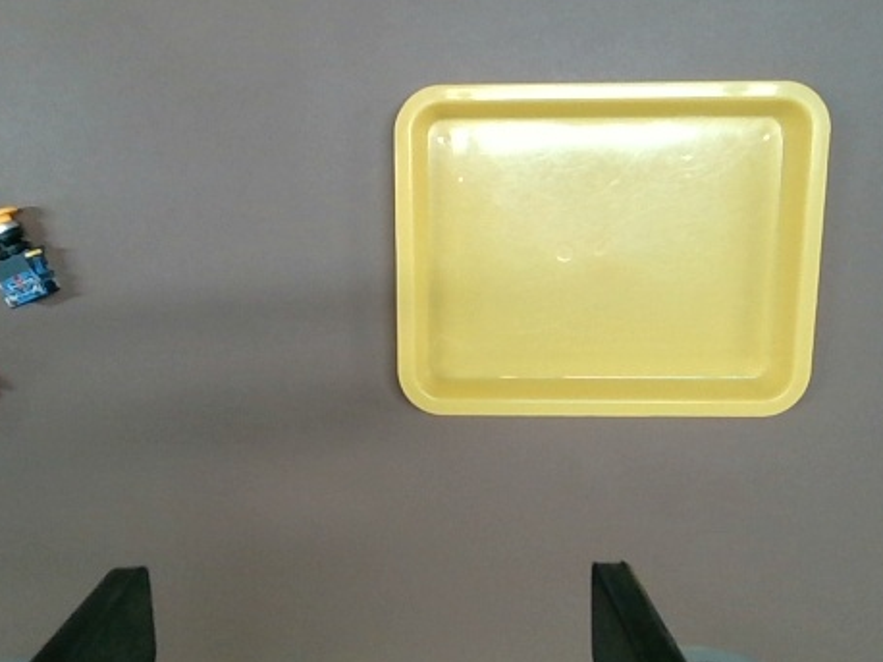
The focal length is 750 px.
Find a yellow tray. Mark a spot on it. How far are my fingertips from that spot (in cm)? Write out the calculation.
Where the fingertips would meet: at (373, 578), depth ≈ 16.4 cm
Yellow tray: at (608, 244), depth ≈ 61.2 cm
Ahead = object depth - fingertip depth = 61.2 - 16.4 = 44.8 cm
Right of the fingertips ≈ 16.3 cm
Down from the fingertips ≈ -11.0 cm
Distance = √(ahead² + right² + down²) = √(44.8² + 16.3² + (-11.0)²) = 48.9 cm
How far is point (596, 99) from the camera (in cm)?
57.2
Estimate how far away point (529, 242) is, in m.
0.615
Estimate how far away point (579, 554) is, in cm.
65.9
